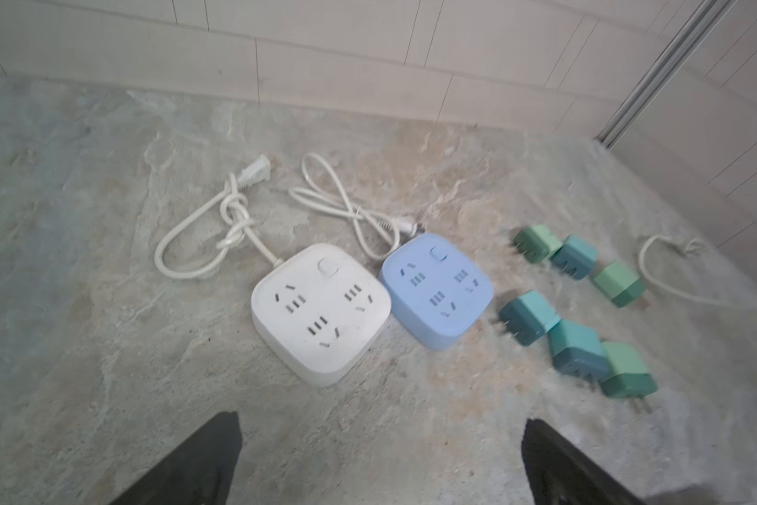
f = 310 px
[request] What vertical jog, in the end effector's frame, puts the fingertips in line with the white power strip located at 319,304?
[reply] 6.1 centimetres down
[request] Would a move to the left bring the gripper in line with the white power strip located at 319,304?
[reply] Yes
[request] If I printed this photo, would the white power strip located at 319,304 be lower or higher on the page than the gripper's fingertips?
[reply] Higher
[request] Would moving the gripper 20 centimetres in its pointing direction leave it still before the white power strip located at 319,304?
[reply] No
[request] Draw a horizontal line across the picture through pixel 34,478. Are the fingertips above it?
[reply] Yes
